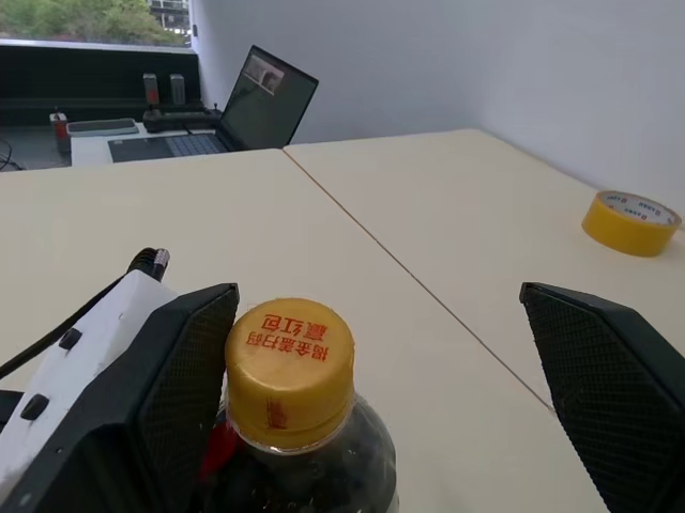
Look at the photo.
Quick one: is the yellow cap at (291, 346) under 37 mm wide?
Yes

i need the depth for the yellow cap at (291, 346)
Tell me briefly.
About 88 mm from the camera.

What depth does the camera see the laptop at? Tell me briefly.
I'd say 917 mm.

